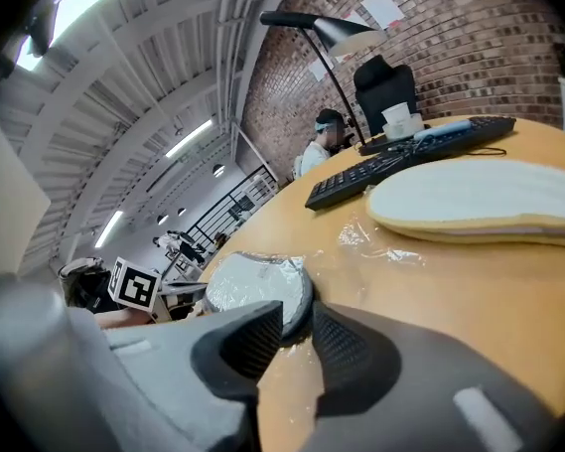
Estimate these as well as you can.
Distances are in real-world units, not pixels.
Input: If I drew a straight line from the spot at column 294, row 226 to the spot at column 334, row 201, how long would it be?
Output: Straight-line distance, the spot at column 294, row 226 to the spot at column 334, row 201: 101 mm.
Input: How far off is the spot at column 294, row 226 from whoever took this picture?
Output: The depth of the spot at column 294, row 226 is 314 mm.
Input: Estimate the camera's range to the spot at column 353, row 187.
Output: The camera depth at the spot at column 353, row 187 is 224 mm.
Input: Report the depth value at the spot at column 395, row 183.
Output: The spot at column 395, row 183 appears at a camera distance of 148 mm.
